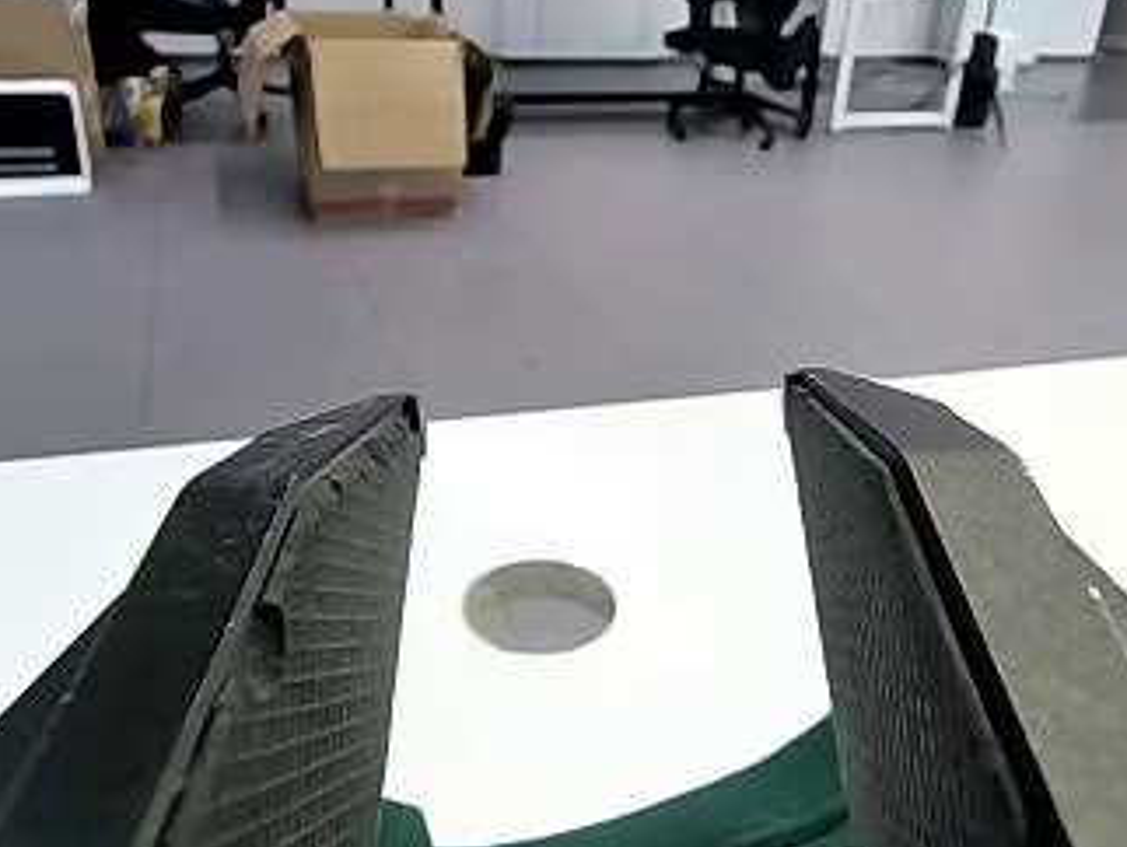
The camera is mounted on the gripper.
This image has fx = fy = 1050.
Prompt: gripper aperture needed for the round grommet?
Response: The round grommet is roughly 5.4 cm across.

